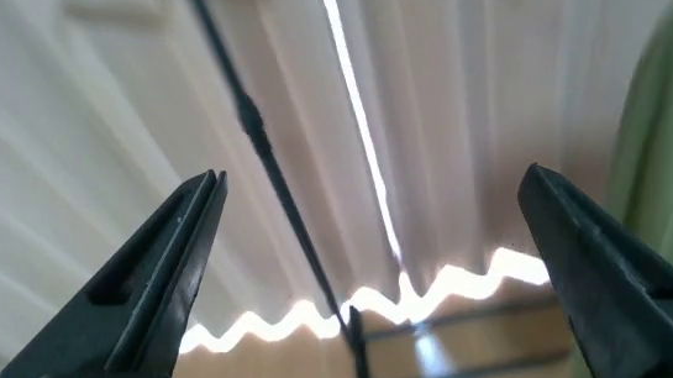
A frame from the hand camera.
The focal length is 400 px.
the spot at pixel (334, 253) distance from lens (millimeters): 1116
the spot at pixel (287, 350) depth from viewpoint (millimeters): 1211
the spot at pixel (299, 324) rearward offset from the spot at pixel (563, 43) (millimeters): 499
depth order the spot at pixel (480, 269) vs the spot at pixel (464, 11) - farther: spot at pixel (480, 269)
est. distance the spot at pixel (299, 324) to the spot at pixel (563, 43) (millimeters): 1014
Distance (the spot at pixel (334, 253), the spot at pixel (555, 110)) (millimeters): 639
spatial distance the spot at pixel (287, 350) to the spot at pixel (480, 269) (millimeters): 624
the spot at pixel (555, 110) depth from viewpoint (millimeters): 855
